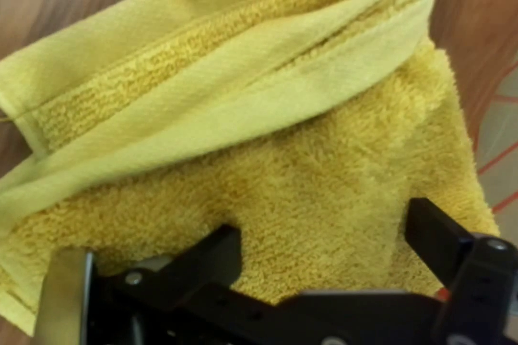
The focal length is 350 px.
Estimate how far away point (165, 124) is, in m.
0.12
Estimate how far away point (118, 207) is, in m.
0.12
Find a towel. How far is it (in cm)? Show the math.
Location: (300, 162)
Edge pixels: (6, 174), (466, 129)
Span in the image = sqrt((466 - 6)**2 + (174 - 129)**2) = 462 px
Real span ~ 17.9 cm
Depth = focal length * real span / span in the image = 350 * 17.9 / 462 = 13.6 cm
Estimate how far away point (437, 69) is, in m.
0.15
